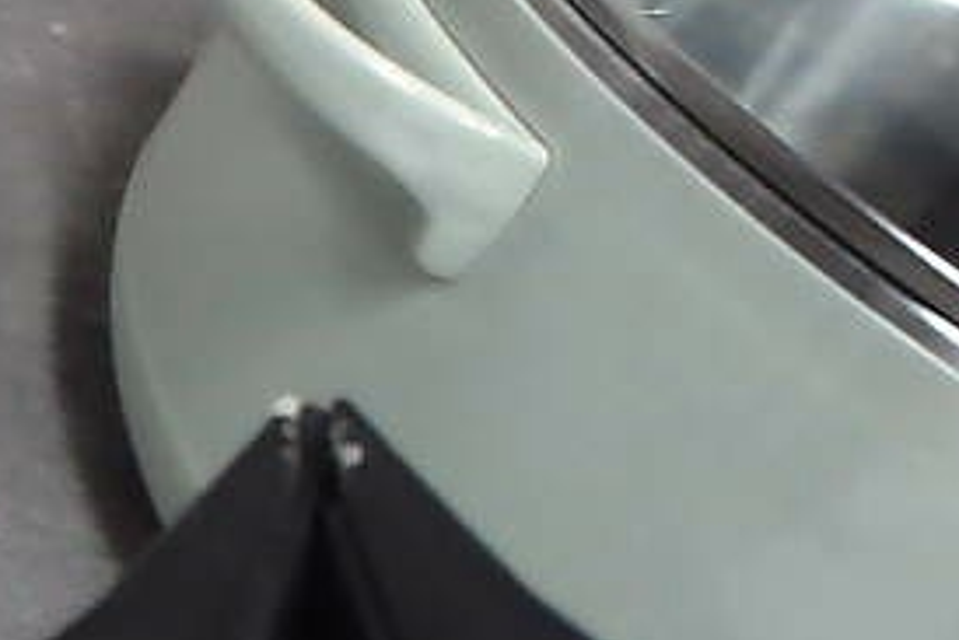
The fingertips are 12cm off the table.
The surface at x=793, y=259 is 13cm above the table.
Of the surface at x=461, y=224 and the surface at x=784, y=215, the surface at x=784, y=215 is higher.
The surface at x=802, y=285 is 13cm above the table.
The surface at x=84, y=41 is 0cm above the table.
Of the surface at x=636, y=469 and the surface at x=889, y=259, the surface at x=889, y=259 is higher.
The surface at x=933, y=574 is 11cm above the table.
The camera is 21cm above the table.
